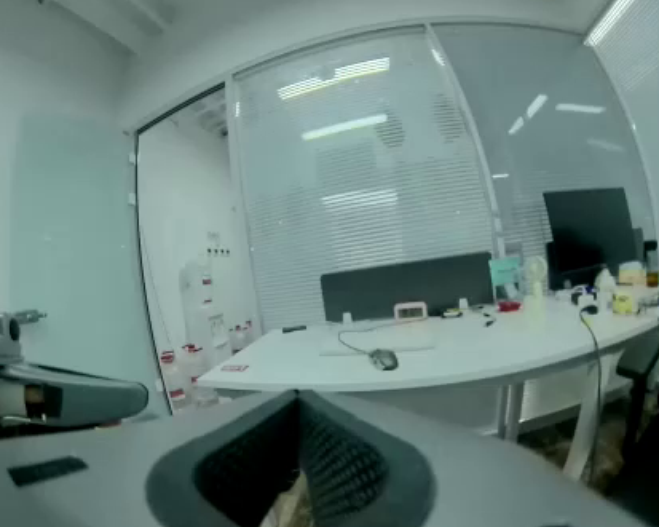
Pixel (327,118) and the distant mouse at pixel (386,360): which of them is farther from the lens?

pixel (327,118)

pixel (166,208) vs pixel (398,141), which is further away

pixel (166,208)

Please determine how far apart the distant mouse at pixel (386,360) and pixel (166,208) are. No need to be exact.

2.41 m

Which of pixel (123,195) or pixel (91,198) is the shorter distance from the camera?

pixel (91,198)

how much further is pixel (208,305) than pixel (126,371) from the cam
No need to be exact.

0.94 m

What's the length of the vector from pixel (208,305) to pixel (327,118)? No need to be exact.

1.89 m

